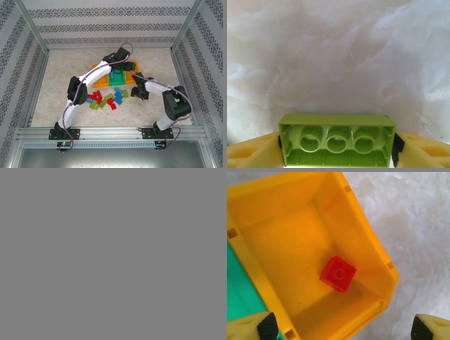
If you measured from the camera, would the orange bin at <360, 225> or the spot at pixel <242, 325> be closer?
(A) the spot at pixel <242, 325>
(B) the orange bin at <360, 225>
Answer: A
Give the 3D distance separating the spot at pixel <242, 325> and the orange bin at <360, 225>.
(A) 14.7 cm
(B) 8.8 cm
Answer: A
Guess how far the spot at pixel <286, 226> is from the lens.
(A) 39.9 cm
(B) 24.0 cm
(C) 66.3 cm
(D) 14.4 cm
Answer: B
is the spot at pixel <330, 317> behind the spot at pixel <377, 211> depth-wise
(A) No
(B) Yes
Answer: A
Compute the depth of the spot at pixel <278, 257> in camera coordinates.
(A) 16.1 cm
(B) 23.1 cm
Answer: B
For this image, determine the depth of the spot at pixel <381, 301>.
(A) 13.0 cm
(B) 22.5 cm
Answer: B
